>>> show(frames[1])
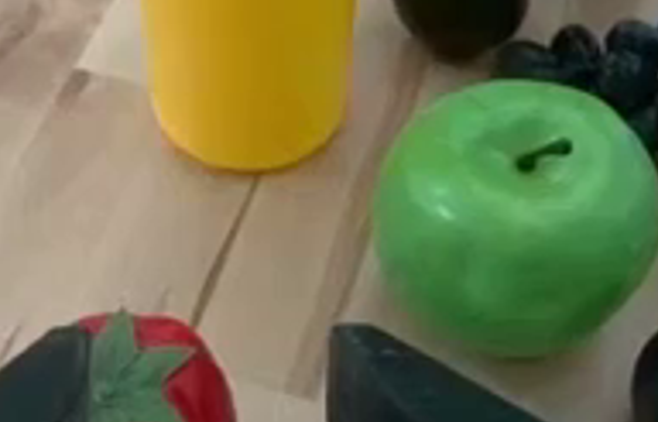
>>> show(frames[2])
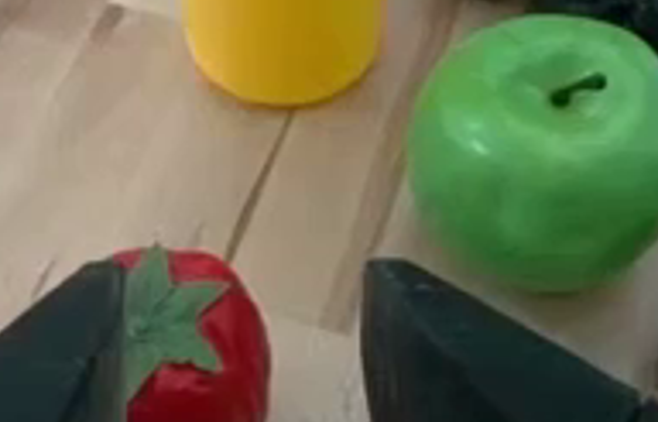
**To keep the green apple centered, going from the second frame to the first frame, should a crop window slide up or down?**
down

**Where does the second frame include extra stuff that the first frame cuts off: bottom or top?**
bottom

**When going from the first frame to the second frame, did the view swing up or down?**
down

